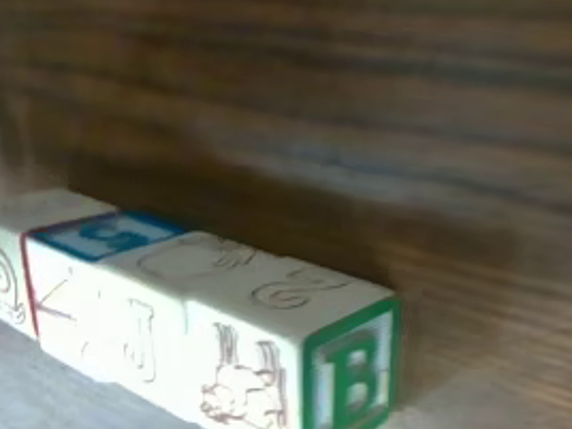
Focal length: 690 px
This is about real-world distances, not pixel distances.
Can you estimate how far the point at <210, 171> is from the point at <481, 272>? Just about 2.9 inches.
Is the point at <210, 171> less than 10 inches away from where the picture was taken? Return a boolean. true
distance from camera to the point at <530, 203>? I'd say 4.5 inches.
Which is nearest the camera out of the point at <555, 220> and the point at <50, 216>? The point at <555, 220> is nearer.
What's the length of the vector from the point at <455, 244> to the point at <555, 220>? 0.8 inches
